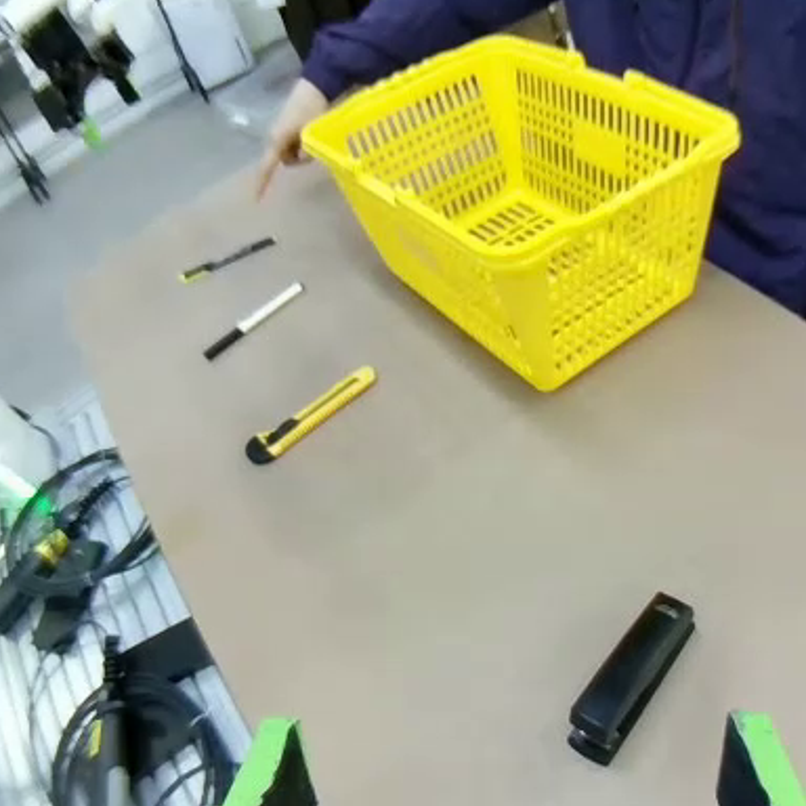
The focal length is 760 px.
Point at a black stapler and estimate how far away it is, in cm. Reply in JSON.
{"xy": [630, 676], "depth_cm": 46.9}
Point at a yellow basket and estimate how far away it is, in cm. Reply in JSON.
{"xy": [620, 288], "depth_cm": 60.8}
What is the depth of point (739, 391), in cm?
63.3
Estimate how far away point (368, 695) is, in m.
0.539
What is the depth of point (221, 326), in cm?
82.3
